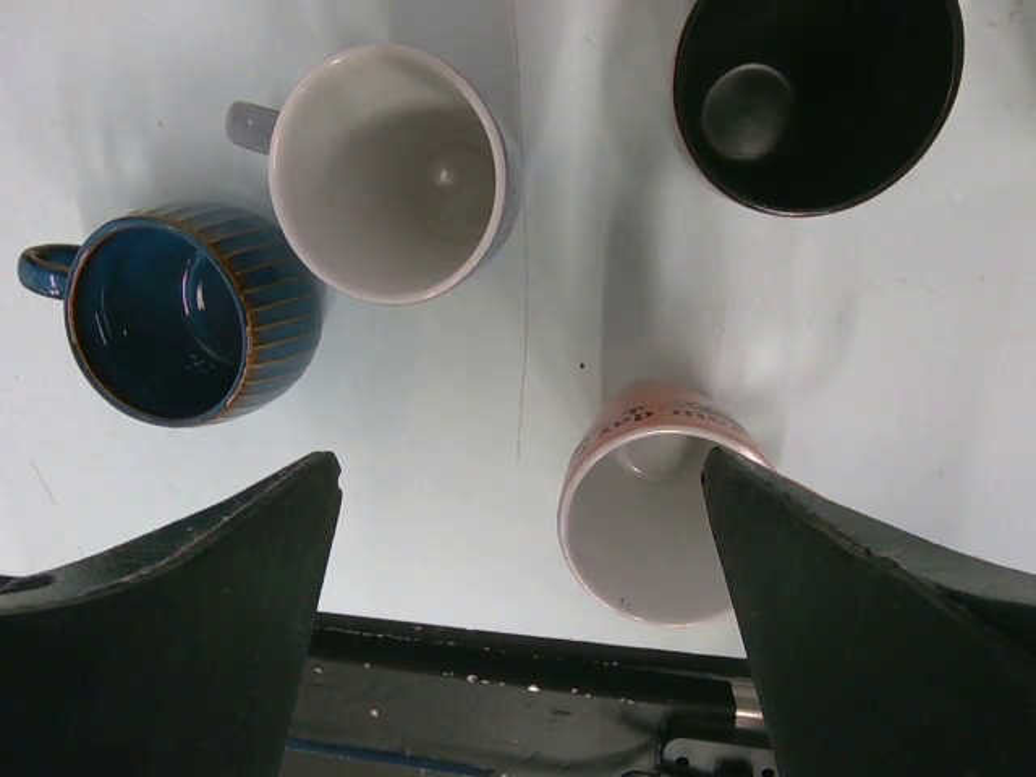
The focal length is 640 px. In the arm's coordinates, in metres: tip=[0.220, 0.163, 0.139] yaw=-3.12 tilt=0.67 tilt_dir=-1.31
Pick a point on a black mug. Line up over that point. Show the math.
Black mug: pixel (811, 101)
Where the gripper would land: (572, 354)
Gap right in the image ≈ 0.083 m
Gap up in the image ≈ 0.093 m
Image right, in the arm's axes = (cos(yaw), sin(yaw)) = (cos(-3.12), sin(-3.12)) = (-1.000, -0.022)
Image up, in the arm's axes = (-sin(yaw), cos(yaw)) = (0.022, -1.000)
Move = gap right × image right + gap up × image up = 0.083 × (-1.000, -0.022) + 0.093 × (0.022, -1.000) = (-0.081, -0.095) m
Target = tip + move = (0.220, 0.163) + (-0.081, -0.095) = (0.139, 0.068) m
Length of the move = √((-0.081)² + (-0.095)²) = 0.125 m
Lined up to begin with (within 0.02 m)? 0.125 ≥ 0.02, so no
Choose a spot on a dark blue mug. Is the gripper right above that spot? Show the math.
Dark blue mug: pixel (191, 303)
Where the gripper would land: (572, 354)
Gap right in the image ≈ -0.169 m
Gap up in the image ≈ 0.022 m
Image right, in the arm's axes = (cos(yaw), sin(yaw)) = (cos(-3.12), sin(-3.12)) = (-1.000, -0.022)
Image up, in the arm's axes = (-sin(yaw), cos(yaw)) = (0.022, -1.000)
Move = gap right × image right + gap up × image up = -0.169 × (-1.000, -0.022) + 0.022 × (0.022, -1.000) = (0.169, -0.018) m
Target = tip + move = (0.220, 0.163) + (0.169, -0.018) = (0.389, 0.145) m
Length of the move = √(0.169² + (-0.018)²) = 0.170 m
Lined up (within 0.02 m)? 0.170 ≥ 0.02, so no
